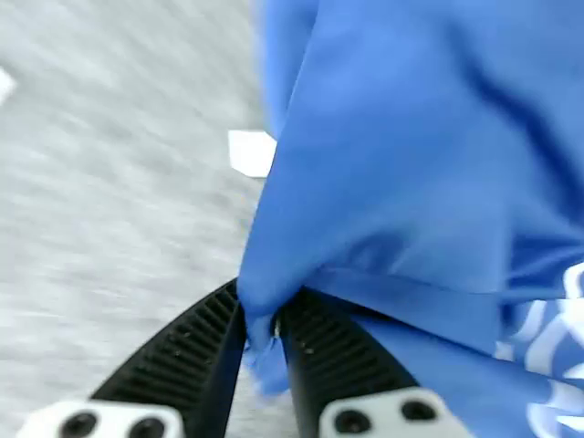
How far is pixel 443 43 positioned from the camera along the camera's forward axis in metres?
0.129

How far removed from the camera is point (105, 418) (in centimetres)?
7.2

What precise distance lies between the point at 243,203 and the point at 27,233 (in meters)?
0.092

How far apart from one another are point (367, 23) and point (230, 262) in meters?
0.111

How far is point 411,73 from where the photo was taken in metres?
0.130

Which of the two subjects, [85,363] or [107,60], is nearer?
[107,60]

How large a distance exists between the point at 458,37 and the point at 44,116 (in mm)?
149

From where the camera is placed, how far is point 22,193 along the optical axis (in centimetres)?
17.0

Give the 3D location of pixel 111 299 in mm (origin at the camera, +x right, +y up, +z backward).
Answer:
(-78, -39, -191)

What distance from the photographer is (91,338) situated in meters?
0.198

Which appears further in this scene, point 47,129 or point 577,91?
point 47,129

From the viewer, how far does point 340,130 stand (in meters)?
0.133

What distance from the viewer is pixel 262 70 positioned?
0.156 metres

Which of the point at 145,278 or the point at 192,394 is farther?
the point at 145,278

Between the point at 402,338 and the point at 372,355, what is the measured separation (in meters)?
0.075

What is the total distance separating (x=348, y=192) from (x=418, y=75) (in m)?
0.043

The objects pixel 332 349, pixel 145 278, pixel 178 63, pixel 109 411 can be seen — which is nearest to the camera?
pixel 109 411

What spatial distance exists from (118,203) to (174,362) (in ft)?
0.336

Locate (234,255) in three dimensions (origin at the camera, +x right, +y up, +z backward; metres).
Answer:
(-0.021, -0.019, -0.186)

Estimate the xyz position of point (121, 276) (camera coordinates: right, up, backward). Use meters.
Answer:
(-0.072, -0.028, -0.187)

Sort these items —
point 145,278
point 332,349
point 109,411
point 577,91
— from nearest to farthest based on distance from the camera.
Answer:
1. point 109,411
2. point 332,349
3. point 577,91
4. point 145,278

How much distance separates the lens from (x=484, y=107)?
0.134 m

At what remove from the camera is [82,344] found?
7.82 inches
